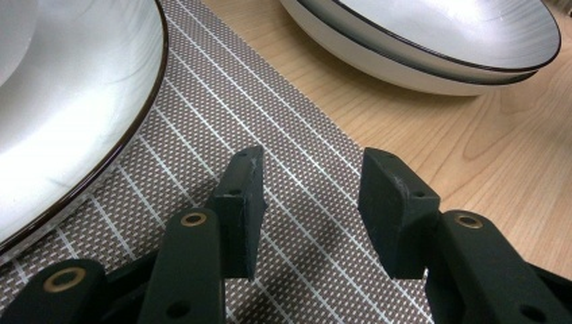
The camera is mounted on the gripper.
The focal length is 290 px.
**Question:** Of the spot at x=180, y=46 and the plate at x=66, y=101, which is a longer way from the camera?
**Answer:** spot at x=180, y=46

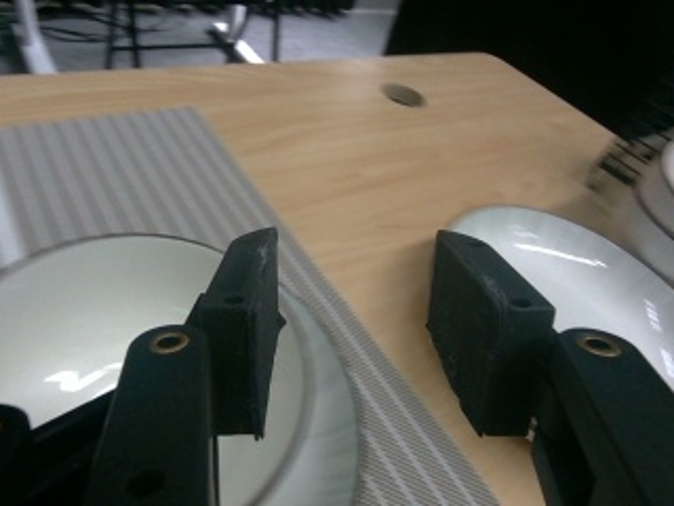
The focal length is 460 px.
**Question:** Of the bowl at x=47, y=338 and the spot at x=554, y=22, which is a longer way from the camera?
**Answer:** spot at x=554, y=22

